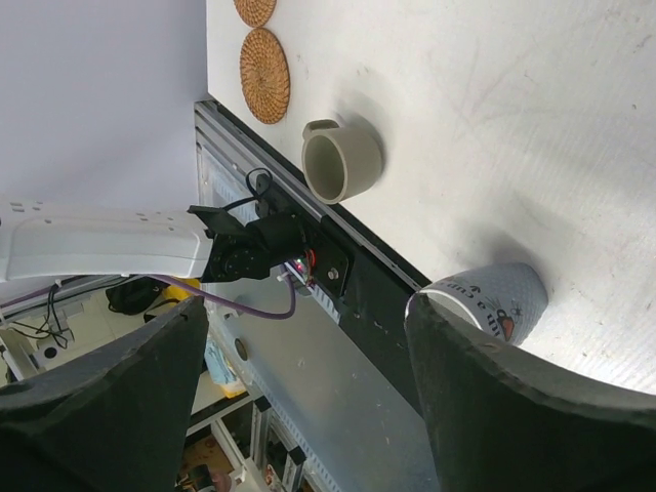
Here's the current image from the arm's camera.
From the lens, the spot at pixel (53, 148) is about 62.5 cm away.
Depth comparison of the spot at pixel (492, 384) and the spot at pixel (174, 258): the farther is the spot at pixel (174, 258).
As the crow flies, the spot at pixel (110, 173) to the spot at pixel (365, 347) is 49.7 cm.
The photo places the spot at pixel (365, 347) at a depth of 53.2 cm.
Of the spot at pixel (203, 216) and the spot at pixel (110, 173), the lower depth value goes to the spot at pixel (203, 216).
